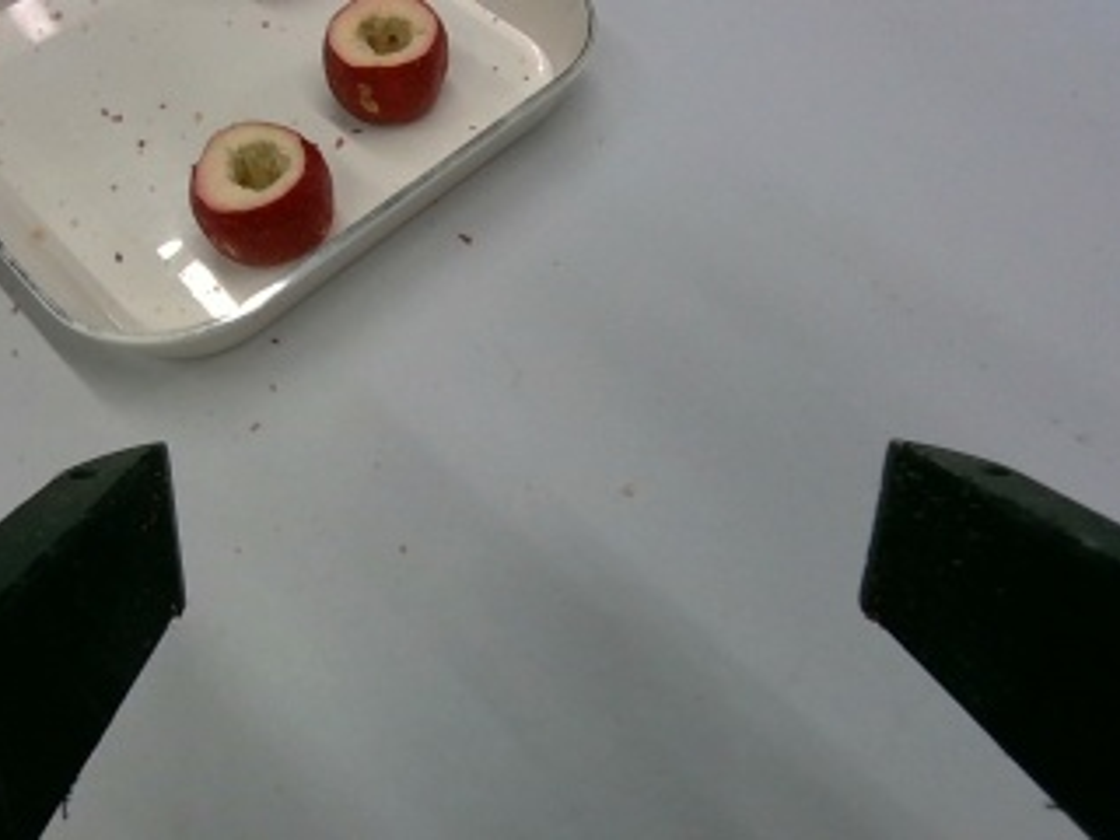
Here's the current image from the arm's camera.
[INFO] the fruit slice at 264,180 est. width: 3 cm
[INFO] the fruit slice at 264,180 distance from viewpoint: 17 cm
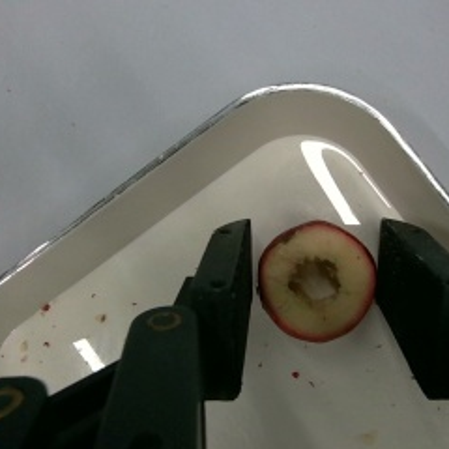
[INFO] the shallow white tray at 298,158 distance from viewpoint: 12 cm
